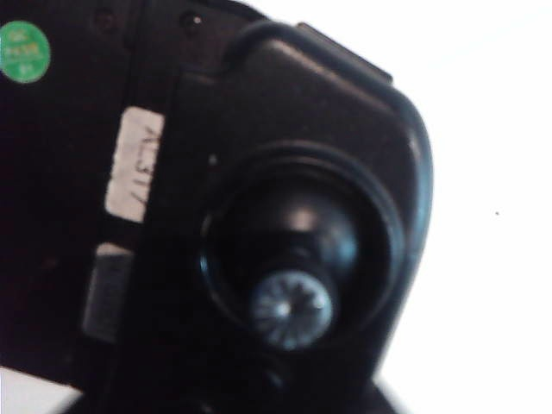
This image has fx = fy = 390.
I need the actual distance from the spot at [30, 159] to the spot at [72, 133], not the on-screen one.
Around 9 mm.

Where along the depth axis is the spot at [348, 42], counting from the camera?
Around 85 mm.

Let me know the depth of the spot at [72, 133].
Around 66 mm.

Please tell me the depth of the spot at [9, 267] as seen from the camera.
Around 72 mm.

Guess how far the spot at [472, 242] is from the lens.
Around 96 mm.

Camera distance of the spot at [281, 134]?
Around 61 mm.

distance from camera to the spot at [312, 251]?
Around 60 mm.

